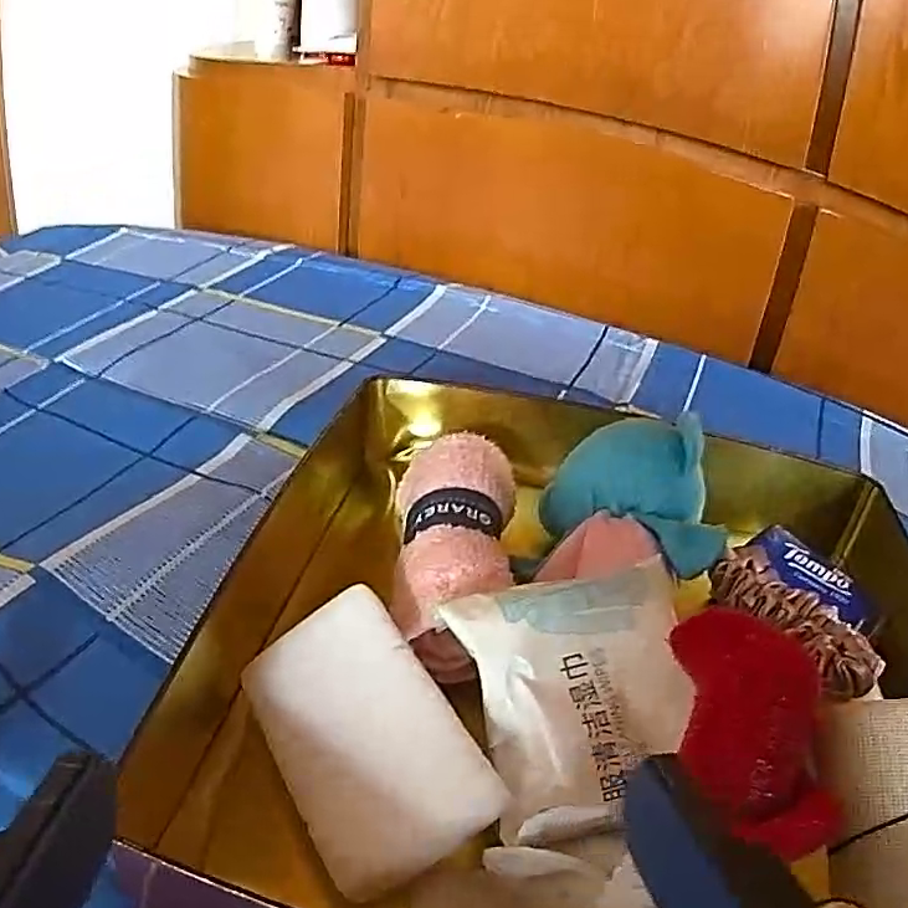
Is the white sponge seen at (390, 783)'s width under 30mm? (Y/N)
N
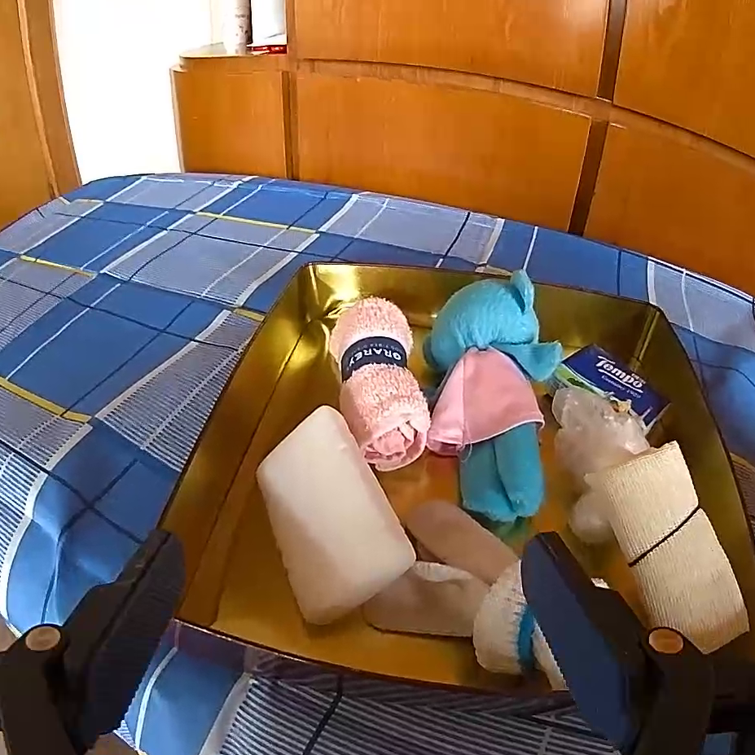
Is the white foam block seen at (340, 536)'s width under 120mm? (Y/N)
Y
